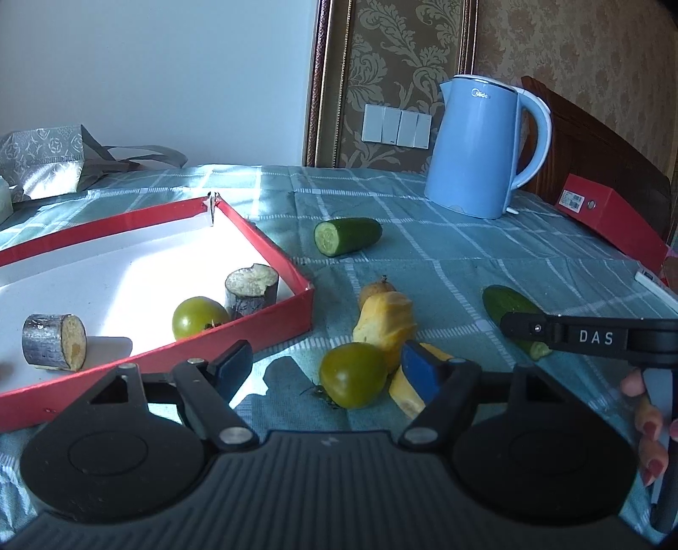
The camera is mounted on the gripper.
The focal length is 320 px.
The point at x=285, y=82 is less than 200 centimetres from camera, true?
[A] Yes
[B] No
[A]

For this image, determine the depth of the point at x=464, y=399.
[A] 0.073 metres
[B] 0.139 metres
[A]

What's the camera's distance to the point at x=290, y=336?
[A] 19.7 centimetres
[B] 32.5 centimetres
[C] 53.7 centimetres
[A]

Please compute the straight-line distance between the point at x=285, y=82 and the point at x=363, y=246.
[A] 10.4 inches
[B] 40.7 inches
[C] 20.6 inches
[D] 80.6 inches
[C]

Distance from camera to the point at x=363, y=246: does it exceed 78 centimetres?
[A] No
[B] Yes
[A]

